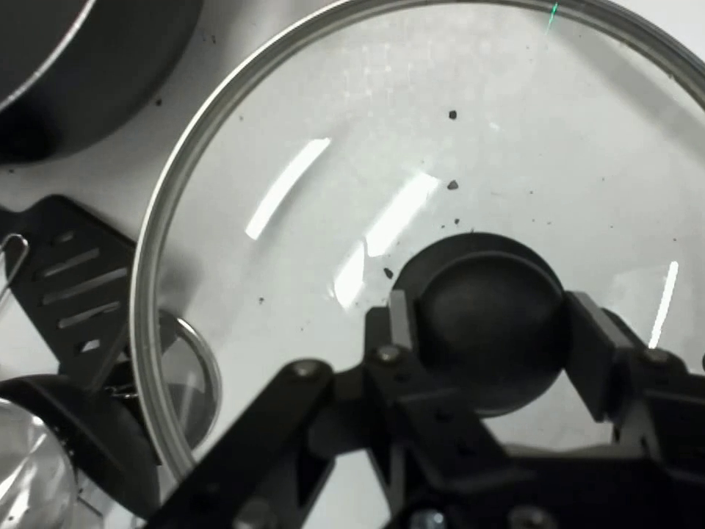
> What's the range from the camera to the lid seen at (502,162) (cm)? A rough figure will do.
About 29 centimeters.
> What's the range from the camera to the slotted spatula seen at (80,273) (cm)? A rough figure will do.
About 30 centimeters.
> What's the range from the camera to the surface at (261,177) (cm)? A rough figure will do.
About 31 centimeters.
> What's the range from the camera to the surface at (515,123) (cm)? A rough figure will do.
About 29 centimeters.
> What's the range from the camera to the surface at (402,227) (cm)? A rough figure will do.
About 30 centimeters.
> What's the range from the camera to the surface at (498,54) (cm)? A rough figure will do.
About 29 centimeters.
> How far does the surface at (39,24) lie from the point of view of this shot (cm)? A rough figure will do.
About 32 centimeters.
